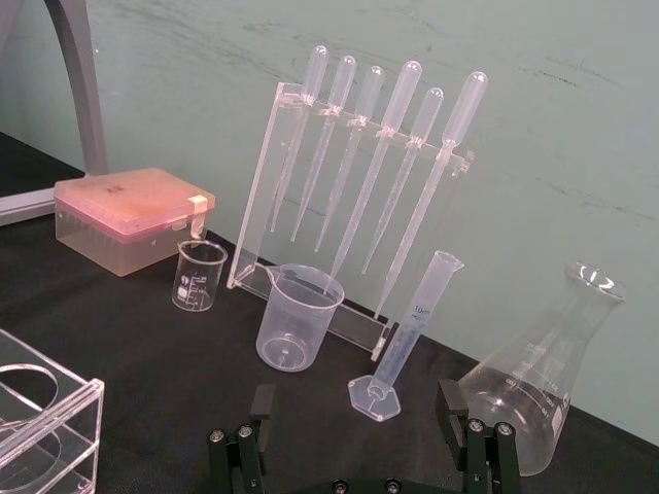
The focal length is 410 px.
Which is the far one, the spot at pixel (395, 279) or the spot at pixel (369, 459)?
(1) the spot at pixel (369, 459)
(2) the spot at pixel (395, 279)

2

What depth does the camera see the spot at pixel (222, 242) at?
(1) 0.760 metres
(2) 0.447 metres

2

The spot at pixel (490, 298) is how far from the camera?
(1) 0.326 metres
(2) 0.629 metres

2

What's the distance from my viewpoint to the spot at pixel (518, 217)?
(1) 0.579 metres
(2) 1.024 metres
(3) 0.328 metres
(4) 0.185 metres

1

camera to the spot at pixel (279, 165) distance pls
(1) 0.163 metres
(2) 0.345 metres
(3) 0.237 metres
(4) 0.502 metres

2

Camera-to-spot at pixel (640, 282) range?
(1) 0.870 metres
(2) 1.375 metres
(3) 0.550 metres
(4) 0.348 metres

3

How much distance lies between the spot at pixel (369, 459) and the spot at pixel (222, 242), point to point?
(1) 0.072 metres
(2) 0.538 metres
(3) 0.141 metres
(4) 0.276 metres

4

dist the spot at pixel (395, 279) to the spot at pixel (640, 282)?
(1) 0.208 metres
(2) 0.424 metres

2

